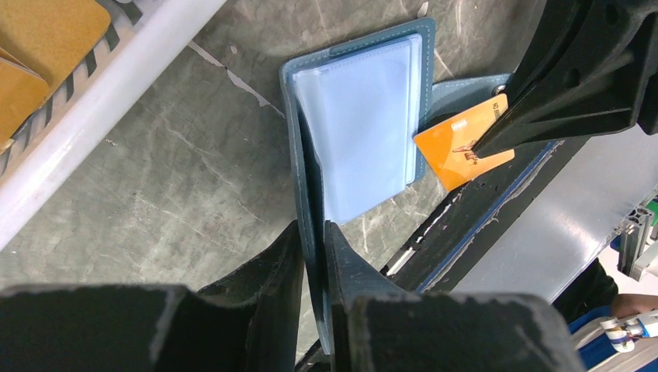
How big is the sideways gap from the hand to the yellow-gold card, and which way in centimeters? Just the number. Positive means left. -7.8
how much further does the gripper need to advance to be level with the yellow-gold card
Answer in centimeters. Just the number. 7.2
